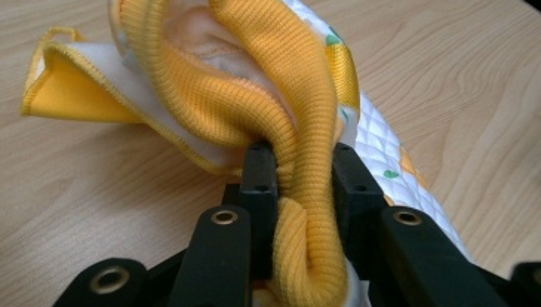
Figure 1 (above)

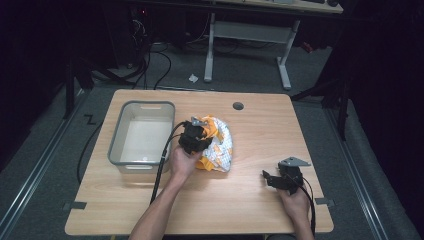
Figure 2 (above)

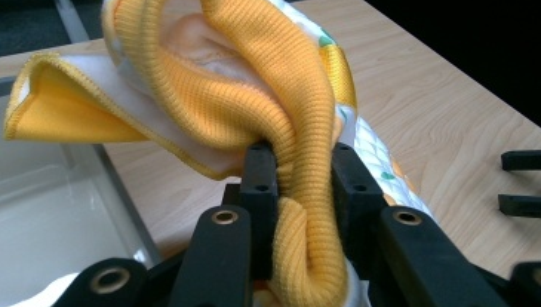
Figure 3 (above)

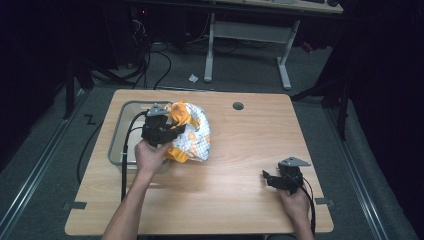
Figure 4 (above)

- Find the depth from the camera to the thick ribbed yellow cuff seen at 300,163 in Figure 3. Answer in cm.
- 9.0 cm.
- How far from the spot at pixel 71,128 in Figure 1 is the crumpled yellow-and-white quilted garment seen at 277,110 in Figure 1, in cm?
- 15.1 cm.
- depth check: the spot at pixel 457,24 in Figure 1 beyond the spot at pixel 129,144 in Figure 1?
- Yep.
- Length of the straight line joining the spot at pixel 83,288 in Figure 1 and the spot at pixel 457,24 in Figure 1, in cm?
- 35.7 cm.
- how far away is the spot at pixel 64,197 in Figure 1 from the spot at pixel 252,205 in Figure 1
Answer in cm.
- 14.0 cm.
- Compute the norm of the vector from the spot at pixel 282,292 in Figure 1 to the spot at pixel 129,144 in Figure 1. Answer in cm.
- 14.9 cm.
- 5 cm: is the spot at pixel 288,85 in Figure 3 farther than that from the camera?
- Yep.
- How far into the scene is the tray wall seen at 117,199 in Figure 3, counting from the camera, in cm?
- 17.8 cm.
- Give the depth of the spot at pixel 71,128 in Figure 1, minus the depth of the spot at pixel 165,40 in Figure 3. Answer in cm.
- 9.3 cm.
